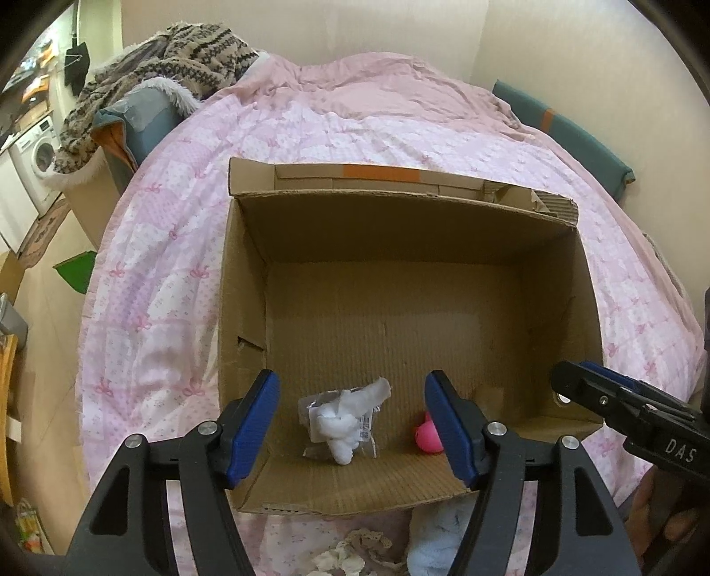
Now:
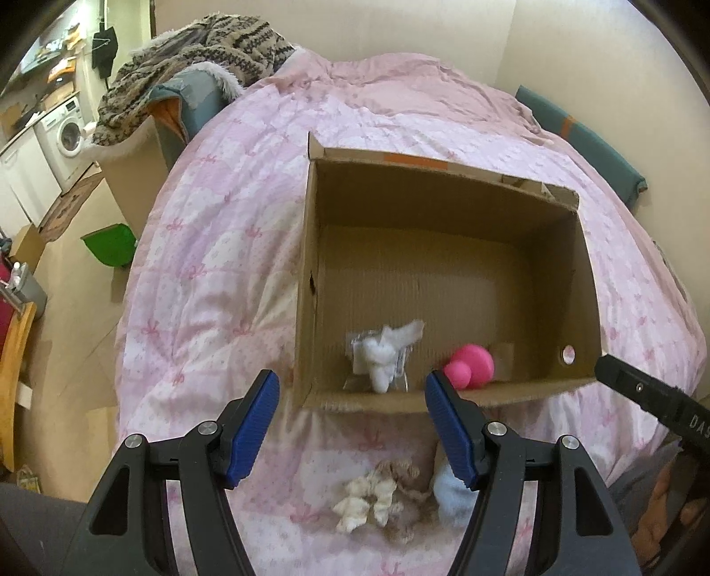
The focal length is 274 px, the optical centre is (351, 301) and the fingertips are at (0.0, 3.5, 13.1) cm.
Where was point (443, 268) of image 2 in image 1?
[416, 304]
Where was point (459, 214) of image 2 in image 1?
[431, 240]
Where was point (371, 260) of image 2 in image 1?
[327, 303]
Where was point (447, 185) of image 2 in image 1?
[414, 209]
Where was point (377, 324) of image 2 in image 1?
[337, 380]
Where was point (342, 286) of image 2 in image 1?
[294, 337]
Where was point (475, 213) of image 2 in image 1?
[452, 238]
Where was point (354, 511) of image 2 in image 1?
out of view
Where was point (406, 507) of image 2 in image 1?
[380, 573]
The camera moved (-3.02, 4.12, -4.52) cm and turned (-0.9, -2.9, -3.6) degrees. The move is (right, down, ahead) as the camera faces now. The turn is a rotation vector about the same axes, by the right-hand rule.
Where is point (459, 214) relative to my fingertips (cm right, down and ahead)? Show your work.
Same point in image 1: (431, 240)
Lens distortion: too large to triangulate
Depth: about 26.0 cm
Right of the camera: about 11.2 cm
Down from the camera: about -9.1 cm
Offset = (right, down, depth) - fingertips = (11.2, -9.1, 26.0) - (0.0, 3.5, 13.1) = (11.2, -12.6, 12.9) cm
Would the fingertips close on that exact spot? no
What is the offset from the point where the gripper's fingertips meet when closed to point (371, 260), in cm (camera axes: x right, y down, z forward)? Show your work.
Same point in image 1: (327, 303)
Lens distortion: small
Corrected for the turn = (327, 303) rotated by (0.9, 2.9, 3.6) degrees = (341, 298)
Shift in y = 298 - 260 = 38 px
Pixels from centre = 298 - 301 = -3 px
Depth = (focal length * move down - pixels from centre * move ahead) / shift = (274 * 4.12 - (-3) * (-4.52)) / 38 = (1128.88 - 13.56) / 38 = 1115.32 / 38 = 29.4 cm
Right of the camera = (x - centre x) * depth / focal length = (371 - 351) * 29.4 / 274 = 2.1 cm
Down from the camera = (y - centre y) * depth / focal length = (260 - 301) * 29.4 / 274 = -4.4 cm
Offset = (right, down, depth) - fingertips = (2.1, -4.4, 29.4) - (0.0, 3.5, 13.1) = (2.1, -7.9, 16.3) cm
Would the fingertips close on that exact spot? no
